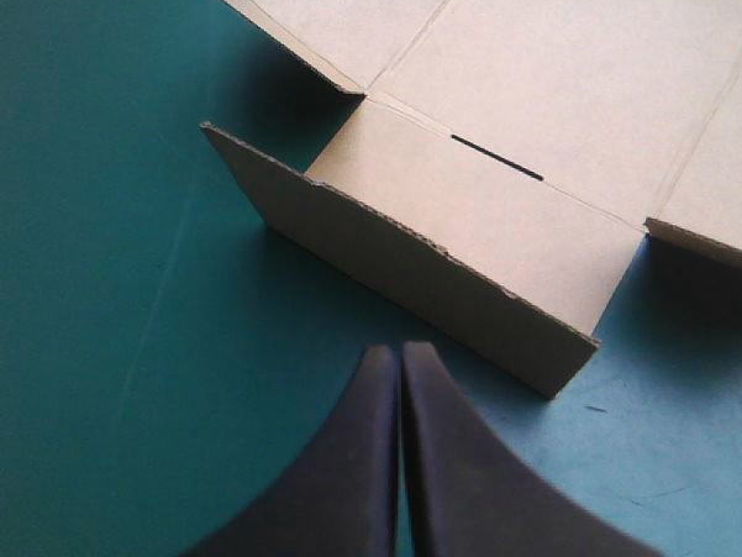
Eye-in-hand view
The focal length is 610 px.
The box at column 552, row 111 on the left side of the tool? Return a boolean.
False
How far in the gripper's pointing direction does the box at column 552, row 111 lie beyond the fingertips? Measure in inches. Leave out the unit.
10.1
